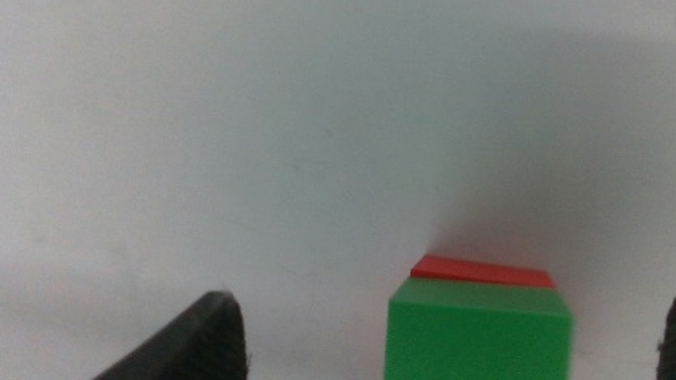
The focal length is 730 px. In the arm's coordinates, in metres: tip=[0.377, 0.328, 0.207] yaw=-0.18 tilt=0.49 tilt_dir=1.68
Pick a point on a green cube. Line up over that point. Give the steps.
Green cube: pixel (478, 335)
Going straight down, the gripper lands at: (479, 300)
Offset right in the image ≈ 0.000 m
Offset up in the image ≈ -0.009 m
Image right, in the arm's axes = (cos(yaw), sin(yaw)) = (cos(-0.18), sin(-0.18)) = (0.984, -0.179)
Image up, in the arm's axes = (-sin(yaw), cos(yaw)) = (0.179, 0.984)
Move = offset right × image right + offset up × image up = 0.000 × (0.984, -0.179) + (-0.009) × (0.179, 0.984) = (-0.002, -0.009) m
Target = tip + move = (0.377, 0.328) + (-0.002, -0.009) = (0.375, 0.319) m
Length of the move = √((-0.002)² + (-0.009)²) = 0.009 m
Already lined up (within 0.02 m)? 0.009 < 0.02, so yes
